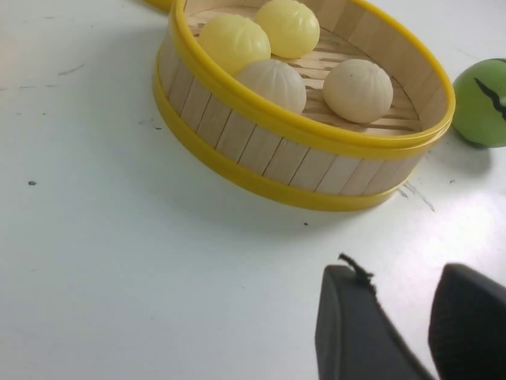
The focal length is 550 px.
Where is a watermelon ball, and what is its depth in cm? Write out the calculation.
Pixel: (499, 87)
Opposite edges: (498, 146), (500, 58)
Apparent span = sqrt((500 - 498)^2 + (146 - 58)^2) = 88 px
Physical span ≈ 7.5 cm
Depth = focal length * physical span / apparent span = 550 * 7.5 / 88 = 46.9 cm
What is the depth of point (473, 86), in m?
0.47
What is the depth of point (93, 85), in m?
0.40
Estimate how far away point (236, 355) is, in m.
0.28
